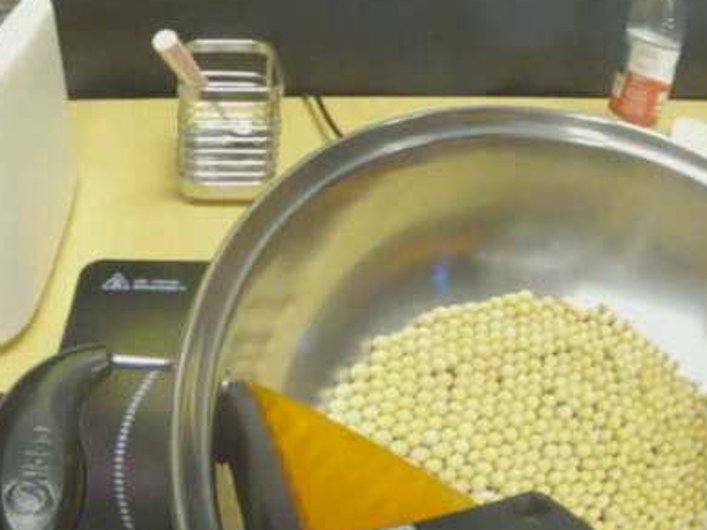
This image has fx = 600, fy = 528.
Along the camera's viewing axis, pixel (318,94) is 25.0 in out.
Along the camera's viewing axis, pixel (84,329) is 10.3 in out.
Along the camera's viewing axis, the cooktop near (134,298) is 11.3 in out.
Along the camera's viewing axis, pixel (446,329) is 10.6 in out.
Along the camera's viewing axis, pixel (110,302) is 11.0 in out.
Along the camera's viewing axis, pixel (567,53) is 27.2 in out.
